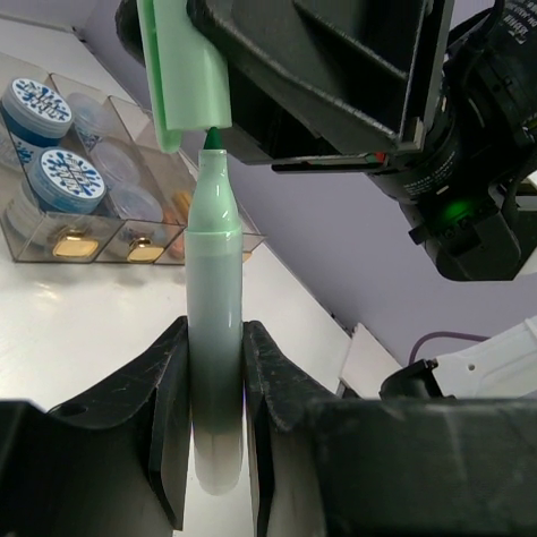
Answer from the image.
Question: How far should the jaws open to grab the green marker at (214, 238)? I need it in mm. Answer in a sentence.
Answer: The green marker at (214, 238) is roughly 14 millimetres across.

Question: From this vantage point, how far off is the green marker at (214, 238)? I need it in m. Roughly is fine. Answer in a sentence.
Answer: From the viewpoint of this photo, the green marker at (214, 238) is 0.11 metres away.

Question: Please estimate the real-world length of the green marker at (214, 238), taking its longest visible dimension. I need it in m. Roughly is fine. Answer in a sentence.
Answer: Based on the photo, the length of the green marker at (214, 238) is estimated at 0.10 metres.

